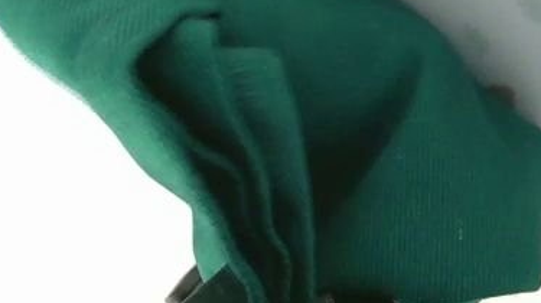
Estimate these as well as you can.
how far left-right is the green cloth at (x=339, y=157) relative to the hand 10 mm to the right
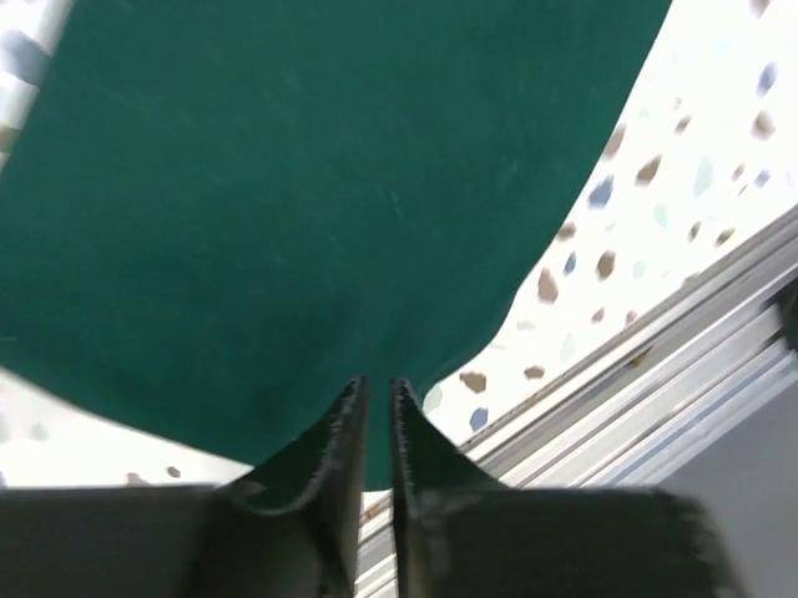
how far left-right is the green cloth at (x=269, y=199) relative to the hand 47 mm to the left
